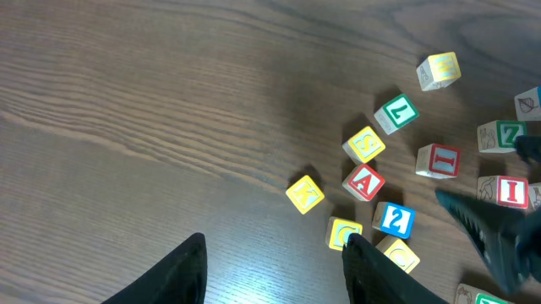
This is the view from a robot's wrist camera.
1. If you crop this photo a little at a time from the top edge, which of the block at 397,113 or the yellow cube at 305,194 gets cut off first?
The block.
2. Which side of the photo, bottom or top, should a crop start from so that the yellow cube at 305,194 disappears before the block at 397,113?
Bottom.
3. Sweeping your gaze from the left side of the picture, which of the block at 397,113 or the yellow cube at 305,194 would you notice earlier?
The yellow cube.
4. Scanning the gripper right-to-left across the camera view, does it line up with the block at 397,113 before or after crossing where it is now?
Before.
